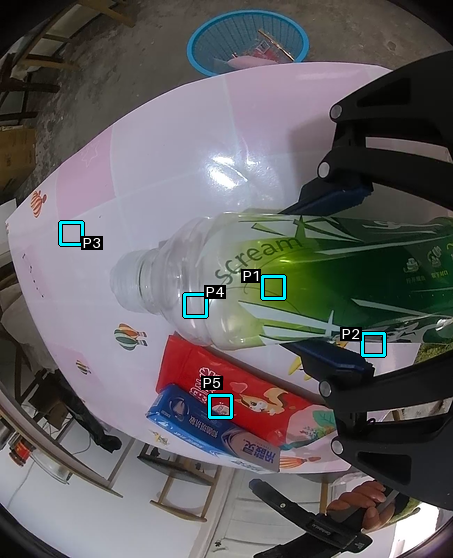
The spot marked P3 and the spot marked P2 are 30.7 centimetres apart.
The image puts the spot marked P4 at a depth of 8.9 centimetres.
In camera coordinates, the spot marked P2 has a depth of 14.4 centimetres.
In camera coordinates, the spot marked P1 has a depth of 7.8 centimetres.
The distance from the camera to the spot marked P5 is 21.7 centimetres.
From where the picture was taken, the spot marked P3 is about 17.7 centimetres away.
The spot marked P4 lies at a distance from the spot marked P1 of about 3.3 centimetres.
